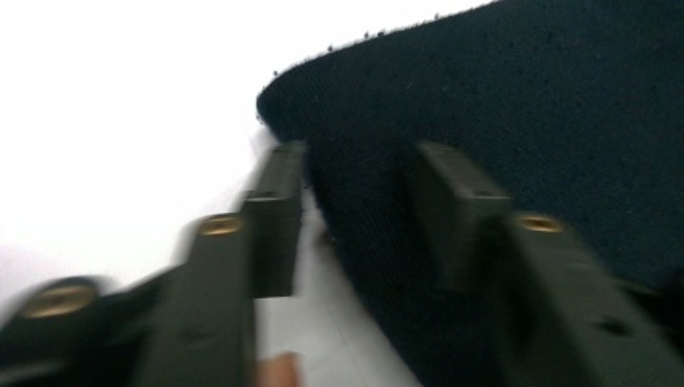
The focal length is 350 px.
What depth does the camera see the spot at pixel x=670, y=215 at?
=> 5.6 in
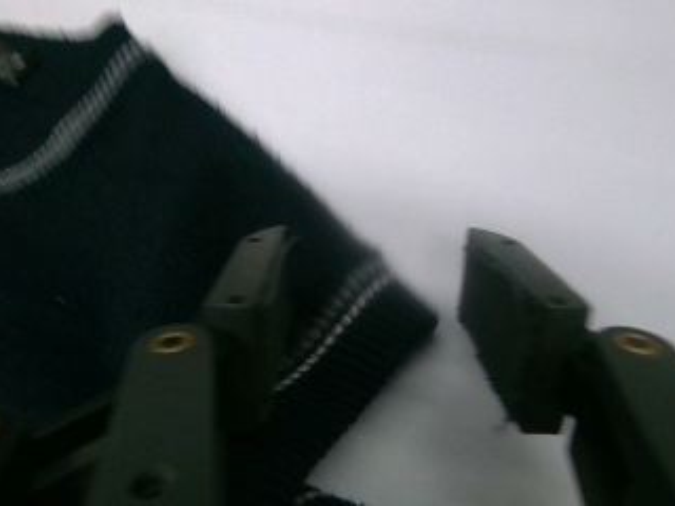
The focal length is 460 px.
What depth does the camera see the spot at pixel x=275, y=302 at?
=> 3.2 in
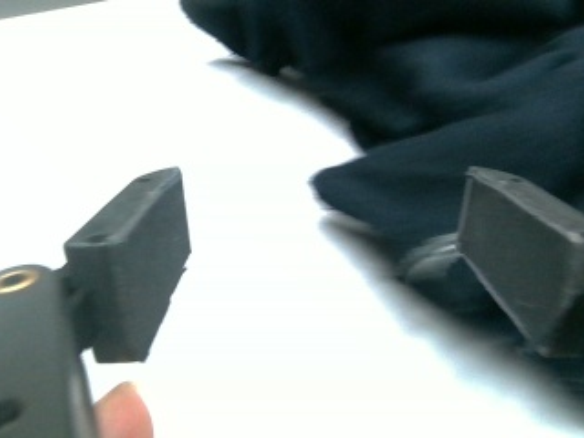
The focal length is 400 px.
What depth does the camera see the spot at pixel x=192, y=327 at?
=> 5.9 in
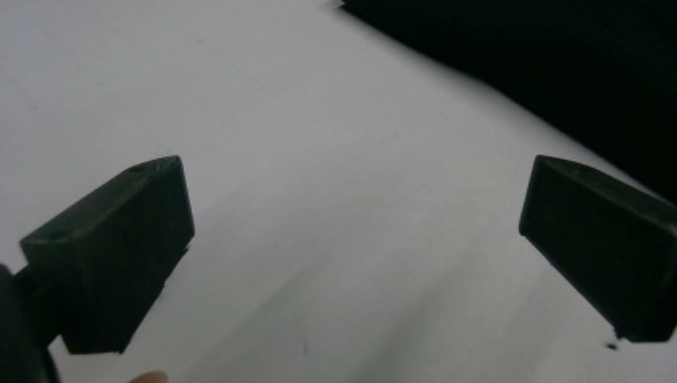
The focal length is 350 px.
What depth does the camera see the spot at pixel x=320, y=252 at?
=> 5.2 in
